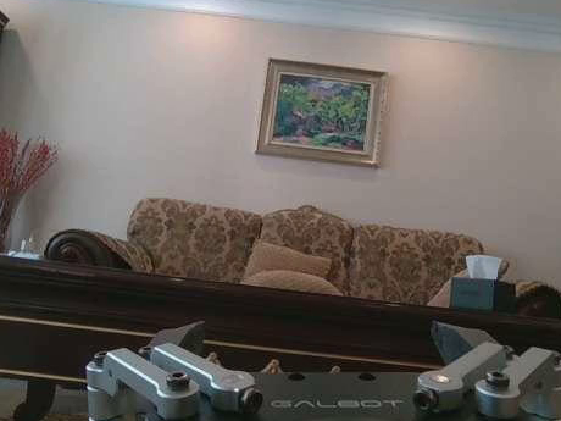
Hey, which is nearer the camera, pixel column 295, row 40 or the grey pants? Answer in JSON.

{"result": null}

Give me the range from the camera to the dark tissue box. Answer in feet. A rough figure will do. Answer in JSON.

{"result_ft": 4}

